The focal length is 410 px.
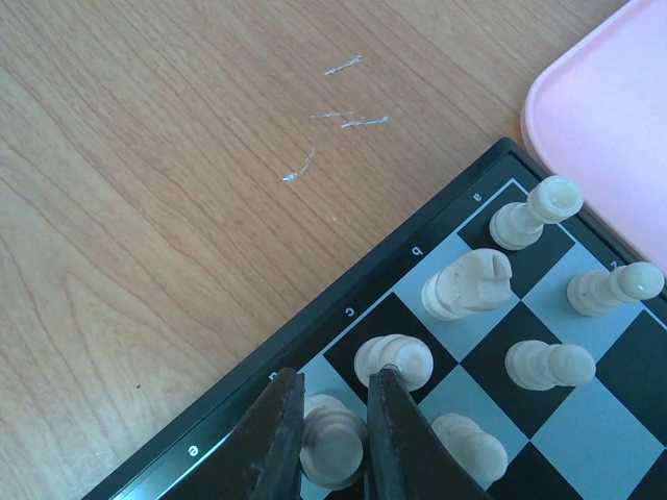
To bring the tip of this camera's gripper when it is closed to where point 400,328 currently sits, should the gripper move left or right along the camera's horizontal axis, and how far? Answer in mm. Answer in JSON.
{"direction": "right", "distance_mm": 21}

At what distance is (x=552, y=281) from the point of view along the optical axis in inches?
5.61

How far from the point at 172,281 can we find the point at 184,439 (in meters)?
0.06

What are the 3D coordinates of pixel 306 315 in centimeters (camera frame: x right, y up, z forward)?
(-0.9, -2.2, 13.5)

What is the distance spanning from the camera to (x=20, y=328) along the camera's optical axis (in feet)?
0.47

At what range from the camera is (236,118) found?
0.17 meters

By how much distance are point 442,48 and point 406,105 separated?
0.119 ft

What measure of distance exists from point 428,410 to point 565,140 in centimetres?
12.9

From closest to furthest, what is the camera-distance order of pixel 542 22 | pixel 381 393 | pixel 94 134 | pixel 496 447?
pixel 381 393 → pixel 496 447 → pixel 94 134 → pixel 542 22

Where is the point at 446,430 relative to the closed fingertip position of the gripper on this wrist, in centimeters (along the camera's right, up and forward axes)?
(3.2, -1.9, 2.4)

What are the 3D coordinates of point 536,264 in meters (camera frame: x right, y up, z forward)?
(0.072, -0.005, 0.144)

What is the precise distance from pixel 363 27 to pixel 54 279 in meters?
0.17

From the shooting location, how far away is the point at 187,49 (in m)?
0.18

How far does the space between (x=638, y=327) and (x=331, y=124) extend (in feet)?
0.45

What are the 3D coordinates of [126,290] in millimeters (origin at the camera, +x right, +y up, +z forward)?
(-77, -15, 150)

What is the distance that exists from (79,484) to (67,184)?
0.11 metres

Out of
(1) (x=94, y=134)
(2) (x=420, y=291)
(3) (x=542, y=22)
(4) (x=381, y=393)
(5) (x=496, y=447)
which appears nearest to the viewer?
(4) (x=381, y=393)

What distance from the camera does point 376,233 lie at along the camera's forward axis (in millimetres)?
161

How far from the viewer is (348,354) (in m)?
0.13

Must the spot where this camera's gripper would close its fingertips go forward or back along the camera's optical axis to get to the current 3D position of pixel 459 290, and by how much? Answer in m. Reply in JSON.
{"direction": "forward", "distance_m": 0.017}

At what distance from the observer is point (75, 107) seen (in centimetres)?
16.9

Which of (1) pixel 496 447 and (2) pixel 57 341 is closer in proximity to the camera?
(1) pixel 496 447

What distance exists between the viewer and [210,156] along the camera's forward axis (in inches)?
6.55

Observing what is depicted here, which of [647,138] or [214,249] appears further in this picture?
[647,138]

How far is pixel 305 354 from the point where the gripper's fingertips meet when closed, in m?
0.04

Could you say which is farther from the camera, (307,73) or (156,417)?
(307,73)

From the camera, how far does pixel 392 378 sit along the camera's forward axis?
8.5cm
